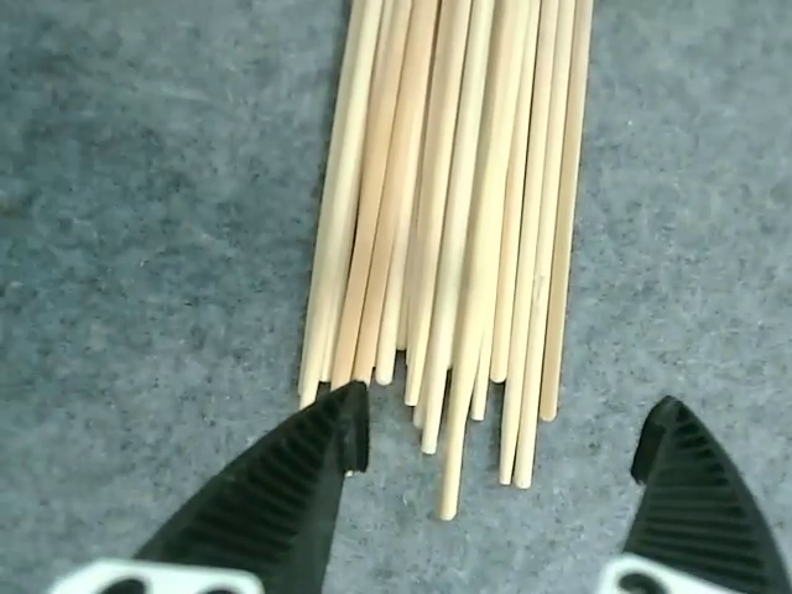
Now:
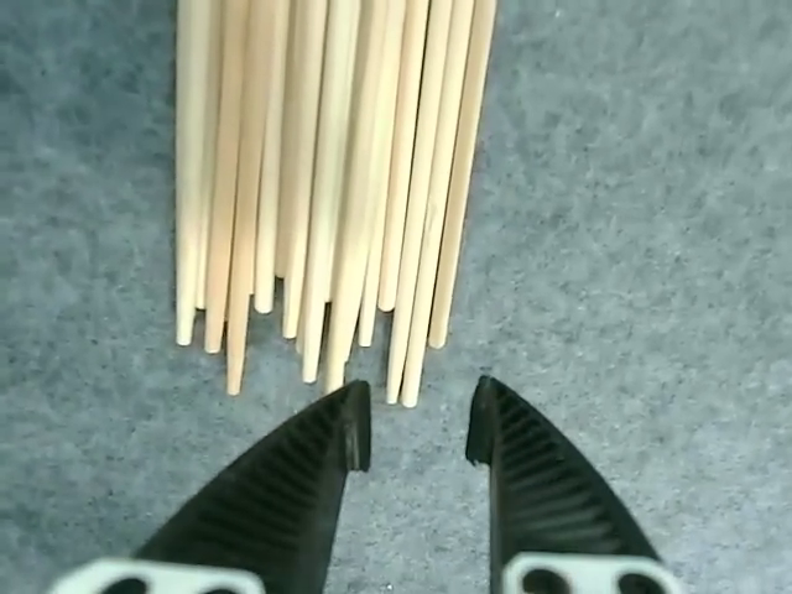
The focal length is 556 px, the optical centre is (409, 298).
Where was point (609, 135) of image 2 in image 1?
[684, 217]
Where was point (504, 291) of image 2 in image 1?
[605, 363]
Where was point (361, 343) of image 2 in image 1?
[475, 416]
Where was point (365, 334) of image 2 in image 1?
[478, 407]
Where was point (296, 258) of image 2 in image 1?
[421, 324]
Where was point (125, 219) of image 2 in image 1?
[262, 298]
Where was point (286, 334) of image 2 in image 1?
[408, 401]
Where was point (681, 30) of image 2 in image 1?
[728, 133]
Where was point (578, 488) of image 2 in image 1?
on the gripper
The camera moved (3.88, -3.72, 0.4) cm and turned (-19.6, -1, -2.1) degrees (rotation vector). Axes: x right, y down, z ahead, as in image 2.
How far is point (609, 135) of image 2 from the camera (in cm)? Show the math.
Same point in image 1: (684, 217)
Lens distortion: small
Corrected for the turn = (684, 217) rotated by (19.6, 1, 2.1) degrees = (736, 14)
Shift in x = 736 − 609 = 127 px
Pixels from centre = 736 − 409 = 327 px
Depth = (focal length × move right − pixels from centre × move ahead) ÷ shift = (556 × 3.88 − 327 × 0.4) ÷ 127 = (2157.28 − 130.8) ÷ 127 = 2026.48 ÷ 127 = 16.0 cm
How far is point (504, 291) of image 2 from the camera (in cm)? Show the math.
Same point in image 1: (605, 363)
Lens distortion: small
Corrected for the turn = (605, 363) rotated by (19.6, 1, 2.1) degrees = (620, 178)
Shift in x = 620 − 504 = 116 px
Pixels from centre = 620 − 409 = 211 px
Depth = (focal length × move right − pixels from centre × move ahead) ÷ shift = (556 × 3.88 − 211 × 0.4) ÷ 116 = (2157.28 − 84.4) ÷ 116 = 2072.88 ÷ 116 = 17.9 cm
